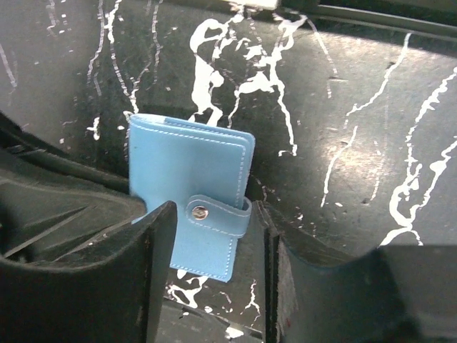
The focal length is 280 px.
how much further forward from the fingertips to the small blue folding card holder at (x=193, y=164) 2.7 centimeters
What's the left-right separation from the fingertips to the small blue folding card holder? 1.2 centimeters left
